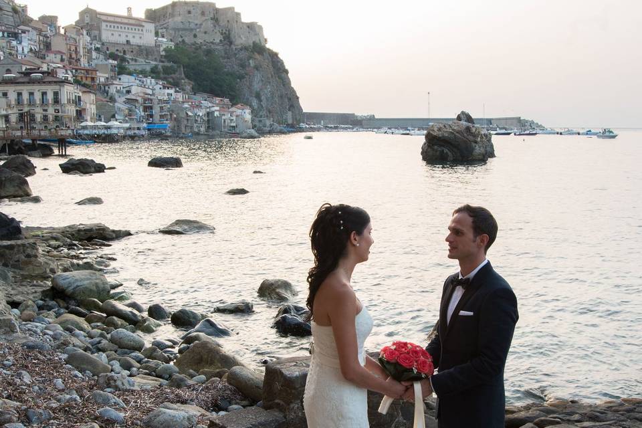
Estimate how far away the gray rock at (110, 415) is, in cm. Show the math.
Opposite edges: (96, 412), (124, 420)
Physical size ≈ 29.2 cm
Apparent size = sqrt((124 - 96)^2 + (420 - 412)^2) = 29 px
Focal length ≈ 620 px
Depth = focal length * physical size / apparent size = 620 * 29.2 / 29 = 624.3 cm
